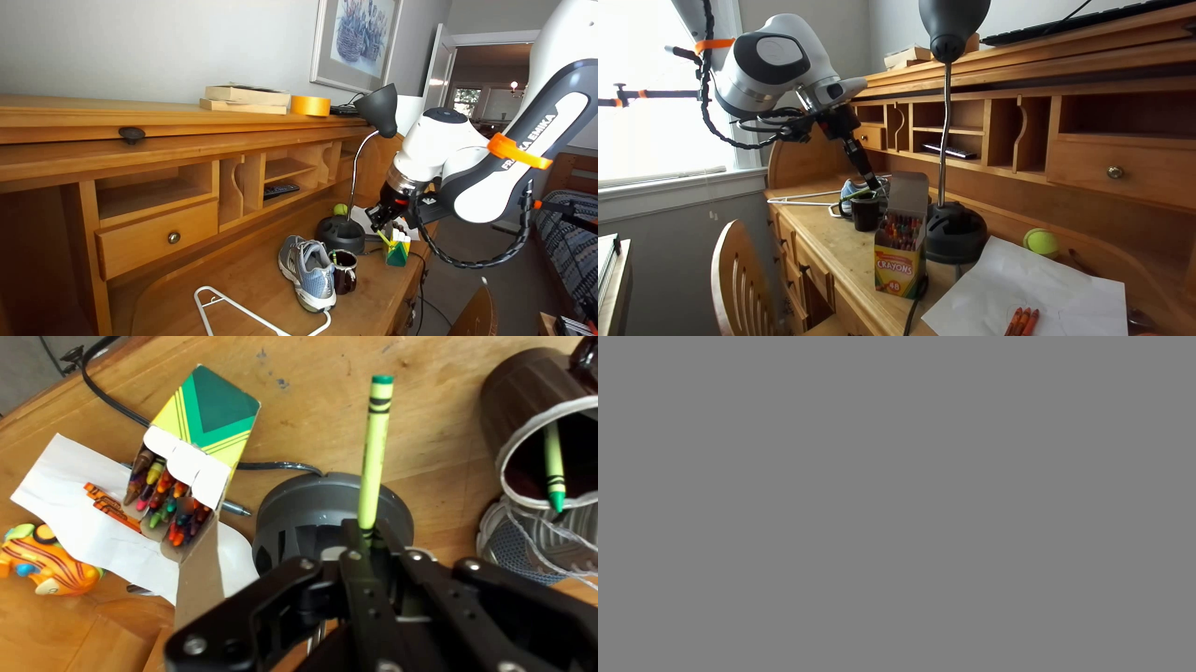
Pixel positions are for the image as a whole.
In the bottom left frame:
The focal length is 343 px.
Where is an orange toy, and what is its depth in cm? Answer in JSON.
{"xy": [51, 564], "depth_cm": 43.5}
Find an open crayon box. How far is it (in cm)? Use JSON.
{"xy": [224, 415], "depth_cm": 24.3}
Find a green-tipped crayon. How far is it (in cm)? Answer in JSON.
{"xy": [553, 458], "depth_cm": 19.7}
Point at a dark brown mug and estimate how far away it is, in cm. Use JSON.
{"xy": [527, 396], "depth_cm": 19.0}
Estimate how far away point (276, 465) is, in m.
0.314
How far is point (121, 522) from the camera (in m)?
0.417
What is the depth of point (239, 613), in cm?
9.5
